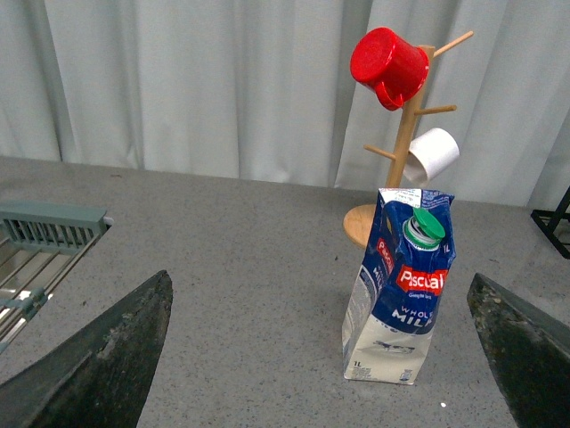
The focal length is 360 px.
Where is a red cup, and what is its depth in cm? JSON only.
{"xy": [393, 67], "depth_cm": 39.8}
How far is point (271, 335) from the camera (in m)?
0.416
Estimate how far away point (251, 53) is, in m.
0.607
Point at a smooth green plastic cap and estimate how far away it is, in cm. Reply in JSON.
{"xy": [432, 227], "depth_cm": 27.7}
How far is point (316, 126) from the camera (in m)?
0.654
